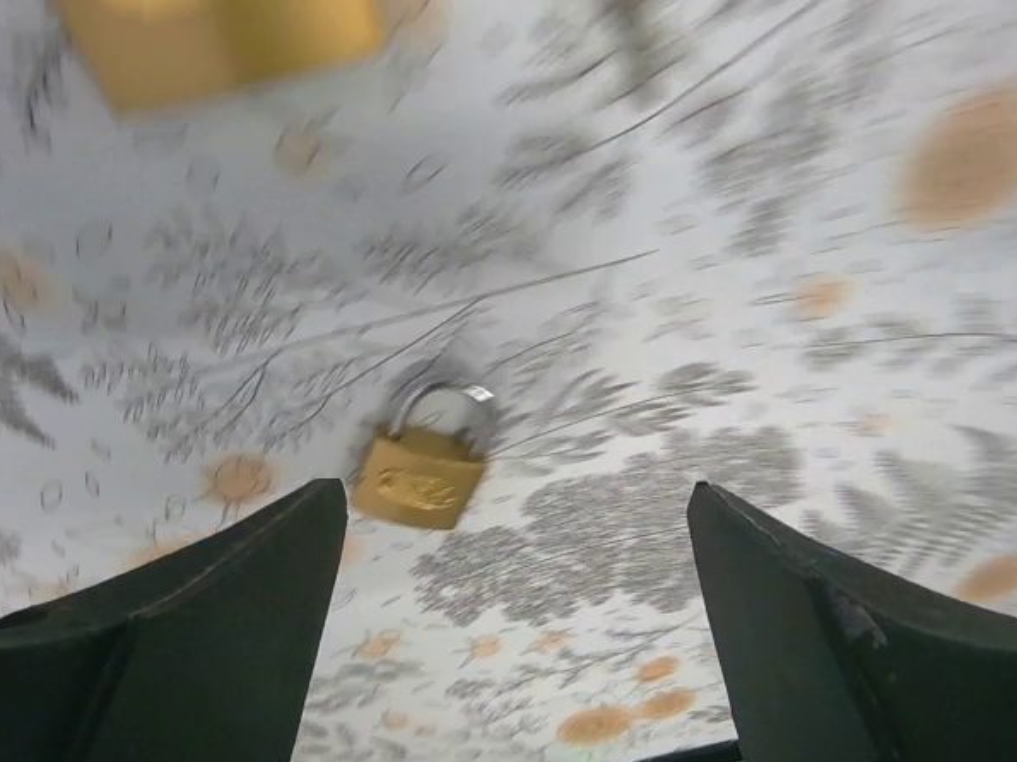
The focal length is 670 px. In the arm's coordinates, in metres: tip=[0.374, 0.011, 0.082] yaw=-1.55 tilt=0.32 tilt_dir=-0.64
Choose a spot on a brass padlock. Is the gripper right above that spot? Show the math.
Brass padlock: pixel (421, 474)
Where the gripper would land: (479, 362)
Error right in the image ≈ -0.021 m
Error up in the image ≈ -0.033 m
Image right, in the arm's axes = (cos(yaw), sin(yaw)) = (cos(-1.55), sin(-1.55)) = (0.021, -1.000)
Image up, in the arm's axes = (-sin(yaw), cos(yaw)) = (1.000, 0.021)
Move = error right × image right + error up × image up = -0.021 × (0.021, -1.000) + (-0.033) × (1.000, 0.021) = (-0.033, 0.020) m
New position = tip + move = (0.374, 0.011) + (-0.033, 0.020) = (0.341, 0.031) m
Distance to move = √((-0.033)² + 0.020²) = 0.039 m
Lined up (within 0.02 m)? 0.039 ≥ 0.02, so no
